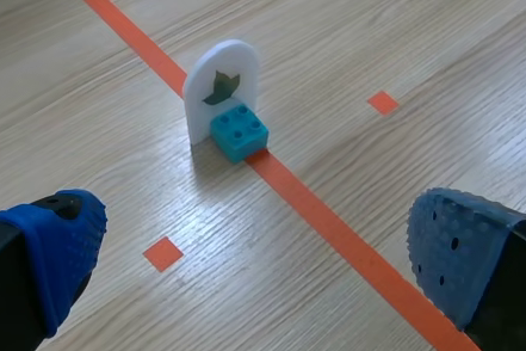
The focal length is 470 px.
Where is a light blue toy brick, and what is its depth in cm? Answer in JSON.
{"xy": [237, 130], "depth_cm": 34.3}
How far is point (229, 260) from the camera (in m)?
0.315
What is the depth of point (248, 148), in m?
0.350
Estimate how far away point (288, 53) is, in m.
0.419
